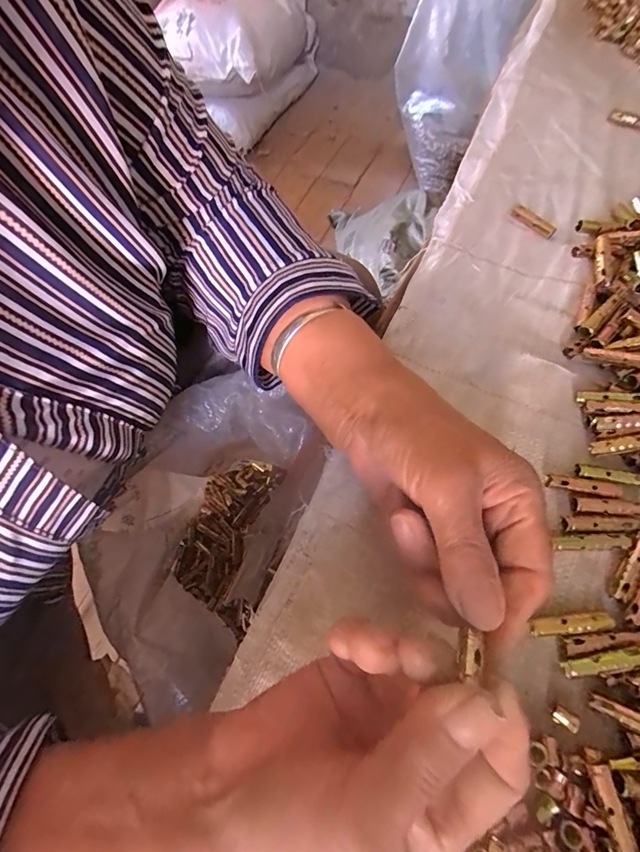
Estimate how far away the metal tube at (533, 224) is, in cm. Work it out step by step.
Opposite edges: (512, 207), (554, 235)
Real size ≈ 4.1 cm
Size in pixels = √((554 − 512)² + (235 − 207)²) = 50 px
Focal length ≈ 410 px
Depth = focal length × real size / size in pixels = 410 × 4.1 / 50 = 33.6 cm
